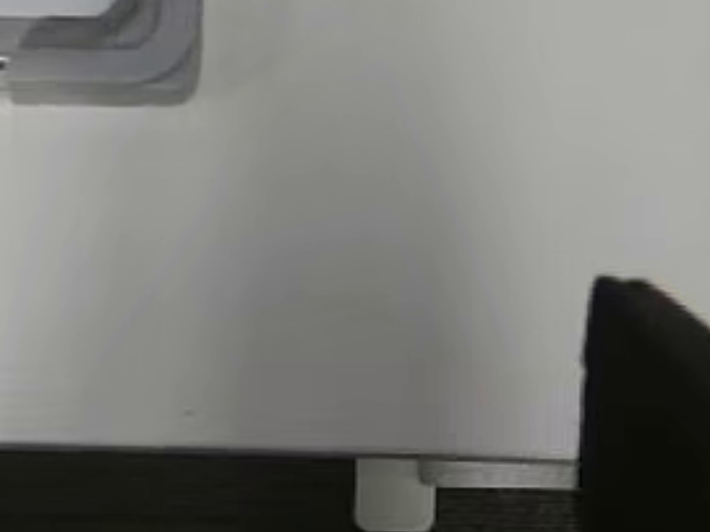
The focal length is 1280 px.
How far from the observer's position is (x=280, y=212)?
1.056 feet

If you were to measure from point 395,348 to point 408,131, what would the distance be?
0.056 metres

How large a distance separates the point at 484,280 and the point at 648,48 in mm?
80

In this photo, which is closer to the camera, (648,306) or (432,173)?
(648,306)

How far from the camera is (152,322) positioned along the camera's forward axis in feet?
1.020

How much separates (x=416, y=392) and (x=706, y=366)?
213 mm

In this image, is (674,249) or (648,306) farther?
(674,249)

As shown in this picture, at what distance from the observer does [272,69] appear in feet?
1.085

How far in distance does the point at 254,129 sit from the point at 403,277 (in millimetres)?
53

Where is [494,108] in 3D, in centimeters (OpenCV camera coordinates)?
(3.7, -4.1, 33.6)

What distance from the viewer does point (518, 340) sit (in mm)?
322

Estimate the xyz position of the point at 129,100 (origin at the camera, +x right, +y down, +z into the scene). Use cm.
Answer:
(-5.7, -4.2, 32.0)

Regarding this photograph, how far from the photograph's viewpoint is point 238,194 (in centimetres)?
32.1

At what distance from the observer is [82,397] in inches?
11.98

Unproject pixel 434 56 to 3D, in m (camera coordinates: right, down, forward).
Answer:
(0.021, -0.055, 0.337)

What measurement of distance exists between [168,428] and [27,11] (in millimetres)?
110

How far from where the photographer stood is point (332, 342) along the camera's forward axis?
316 mm

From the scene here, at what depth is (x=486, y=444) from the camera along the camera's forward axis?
0.315 meters

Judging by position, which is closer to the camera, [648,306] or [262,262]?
[648,306]

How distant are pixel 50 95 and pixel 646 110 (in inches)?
6.10

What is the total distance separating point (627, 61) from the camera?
34.4 cm
